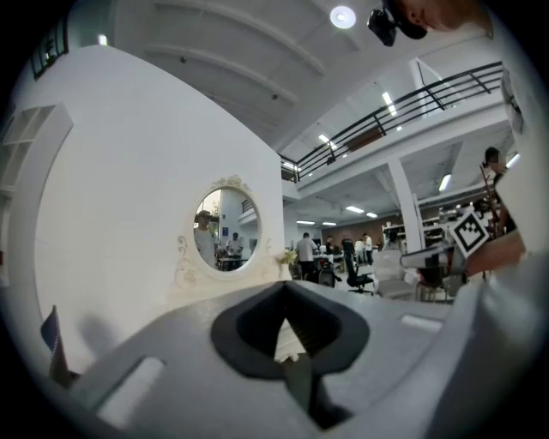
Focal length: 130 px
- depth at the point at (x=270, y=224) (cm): 104
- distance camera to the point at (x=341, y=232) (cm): 554
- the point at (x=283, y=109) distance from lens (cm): 347
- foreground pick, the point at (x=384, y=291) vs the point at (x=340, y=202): point at (x=384, y=291)
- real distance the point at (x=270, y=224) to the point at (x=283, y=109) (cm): 435
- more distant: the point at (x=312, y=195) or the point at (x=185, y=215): point at (x=312, y=195)
